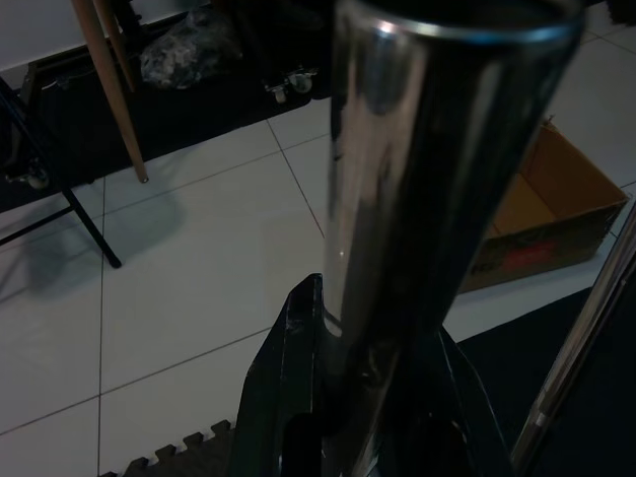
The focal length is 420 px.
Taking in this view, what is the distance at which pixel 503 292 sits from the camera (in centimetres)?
87.1

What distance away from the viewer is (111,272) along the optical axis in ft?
3.56

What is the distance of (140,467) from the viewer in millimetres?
769

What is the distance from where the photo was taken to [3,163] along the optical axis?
0.87m

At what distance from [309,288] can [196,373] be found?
875mm

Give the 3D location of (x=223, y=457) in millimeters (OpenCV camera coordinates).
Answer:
(-172, 399, 743)

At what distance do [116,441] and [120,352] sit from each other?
19.3 centimetres

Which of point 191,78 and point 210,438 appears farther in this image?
point 191,78

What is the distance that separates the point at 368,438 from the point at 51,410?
104.6 centimetres

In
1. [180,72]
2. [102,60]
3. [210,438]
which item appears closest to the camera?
[210,438]

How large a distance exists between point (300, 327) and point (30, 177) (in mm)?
1563

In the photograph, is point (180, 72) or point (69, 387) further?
point (180, 72)

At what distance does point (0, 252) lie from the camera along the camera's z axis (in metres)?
1.21

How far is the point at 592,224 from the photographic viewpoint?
78.2cm

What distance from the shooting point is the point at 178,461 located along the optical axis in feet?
2.50

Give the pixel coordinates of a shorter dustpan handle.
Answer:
(421, 198)

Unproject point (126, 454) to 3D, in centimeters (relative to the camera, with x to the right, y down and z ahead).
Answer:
(-37.4, 42.1, 79.8)

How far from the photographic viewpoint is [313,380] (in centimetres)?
6.4
